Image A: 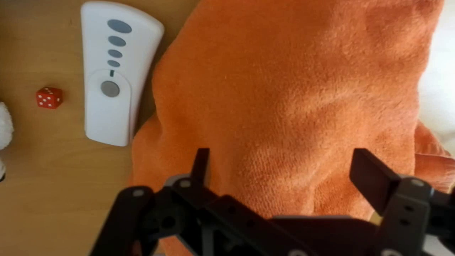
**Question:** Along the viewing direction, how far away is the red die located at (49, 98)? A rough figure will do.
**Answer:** approximately 0.25m

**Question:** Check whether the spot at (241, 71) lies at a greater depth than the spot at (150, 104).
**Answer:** no

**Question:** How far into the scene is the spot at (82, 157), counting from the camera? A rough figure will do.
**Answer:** approximately 0.30m

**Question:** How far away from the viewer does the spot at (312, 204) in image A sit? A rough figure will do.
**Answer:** approximately 0.18m

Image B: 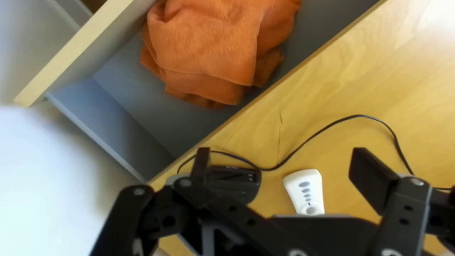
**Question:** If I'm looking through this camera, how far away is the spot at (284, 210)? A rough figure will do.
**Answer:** approximately 0.48m

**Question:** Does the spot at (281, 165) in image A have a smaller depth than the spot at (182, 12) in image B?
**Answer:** yes

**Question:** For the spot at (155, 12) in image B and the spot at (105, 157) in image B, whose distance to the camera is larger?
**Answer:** the spot at (105, 157) in image B

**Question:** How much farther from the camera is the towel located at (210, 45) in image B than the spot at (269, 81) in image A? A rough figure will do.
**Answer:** 0.33m

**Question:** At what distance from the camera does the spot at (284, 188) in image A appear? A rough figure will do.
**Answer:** approximately 0.16m

